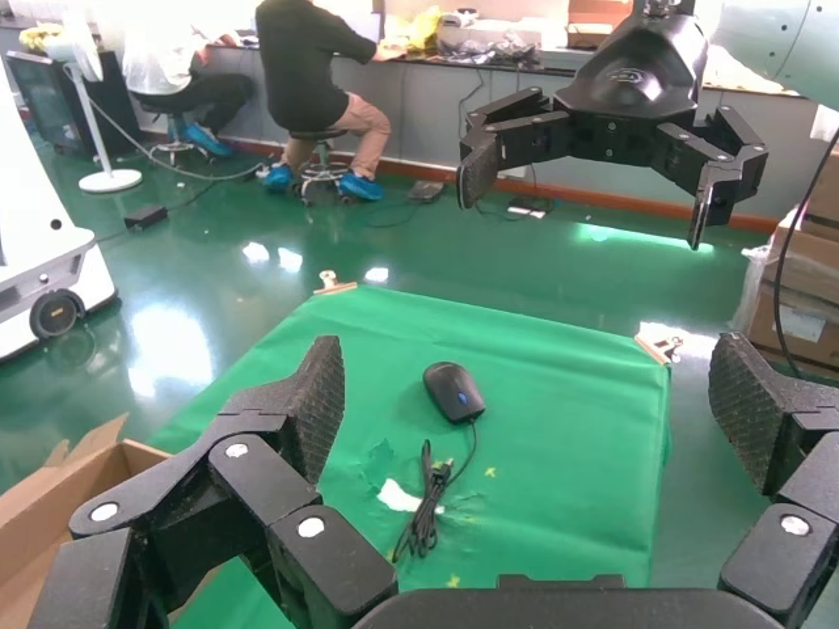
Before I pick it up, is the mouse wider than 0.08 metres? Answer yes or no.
No
